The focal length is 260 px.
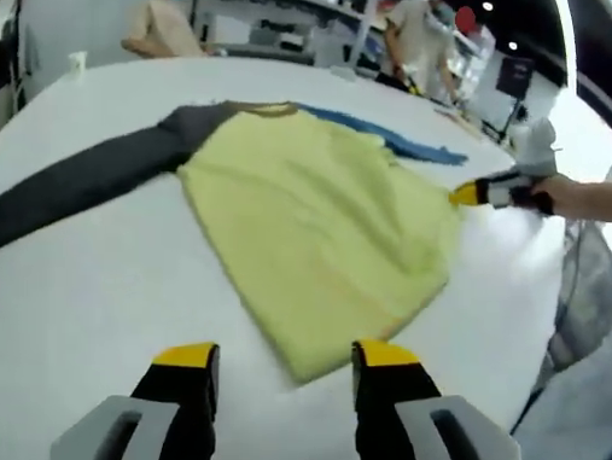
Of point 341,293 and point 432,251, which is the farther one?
point 432,251

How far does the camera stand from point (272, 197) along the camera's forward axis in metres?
0.254

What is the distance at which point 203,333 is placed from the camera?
14.7 centimetres

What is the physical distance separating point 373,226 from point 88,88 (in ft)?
2.728

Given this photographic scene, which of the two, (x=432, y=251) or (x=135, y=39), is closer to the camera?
(x=432, y=251)

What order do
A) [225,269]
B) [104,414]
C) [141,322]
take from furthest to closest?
1. [225,269]
2. [141,322]
3. [104,414]

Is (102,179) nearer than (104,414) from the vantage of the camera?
No

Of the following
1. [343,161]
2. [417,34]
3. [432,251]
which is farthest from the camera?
[417,34]

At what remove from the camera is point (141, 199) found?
0.704ft

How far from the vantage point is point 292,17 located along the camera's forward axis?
1953 mm

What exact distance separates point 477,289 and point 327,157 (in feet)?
0.833

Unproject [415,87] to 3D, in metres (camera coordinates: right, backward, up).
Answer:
(0.697, -1.311, 0.875)

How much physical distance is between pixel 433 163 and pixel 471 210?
0.464ft

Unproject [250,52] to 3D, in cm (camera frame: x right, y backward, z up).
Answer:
(-43.0, -172.9, 148.0)

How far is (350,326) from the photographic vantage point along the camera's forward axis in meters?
0.174

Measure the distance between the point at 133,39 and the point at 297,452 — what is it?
5.239 ft

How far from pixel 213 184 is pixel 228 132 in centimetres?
12.7

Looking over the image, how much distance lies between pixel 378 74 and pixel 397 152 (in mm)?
1288

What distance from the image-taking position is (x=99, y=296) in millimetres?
138

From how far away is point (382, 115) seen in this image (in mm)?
617

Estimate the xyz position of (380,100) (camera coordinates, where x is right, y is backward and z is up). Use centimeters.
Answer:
(26.5, -78.0, 44.2)

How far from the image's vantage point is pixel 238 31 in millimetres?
1733

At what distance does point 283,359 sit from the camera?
148 mm
